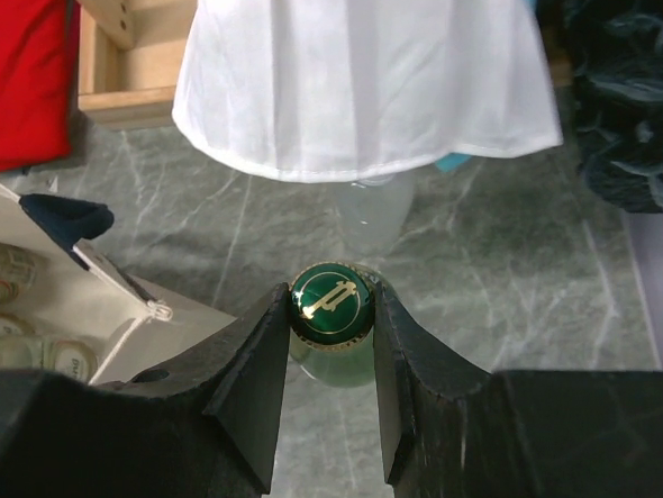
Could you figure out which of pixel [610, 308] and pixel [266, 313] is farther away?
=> Pixel [610, 308].
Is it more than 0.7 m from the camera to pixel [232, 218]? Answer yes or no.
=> No.
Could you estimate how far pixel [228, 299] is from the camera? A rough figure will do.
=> 0.46 m.
